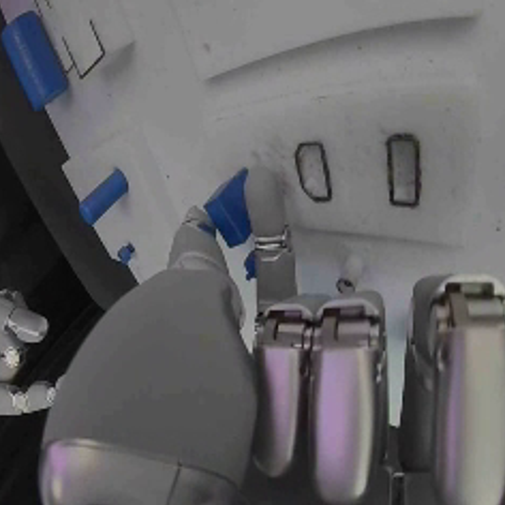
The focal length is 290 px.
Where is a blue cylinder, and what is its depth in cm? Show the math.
Location: (114, 189)
Opposite edges: (83, 218), (125, 175)
Size in the image = sqrt((125 - 83)**2 + (218 - 175)**2) = 60 px
Actual size ~ 3.7 cm
Depth = focal length * actual size / size in the image = 290 * 3.7 / 60 = 17.9 cm
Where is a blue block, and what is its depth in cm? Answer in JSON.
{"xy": [24, 39], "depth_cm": 14.8}
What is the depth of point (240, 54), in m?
0.100
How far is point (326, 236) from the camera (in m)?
0.139
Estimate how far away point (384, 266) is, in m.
0.127
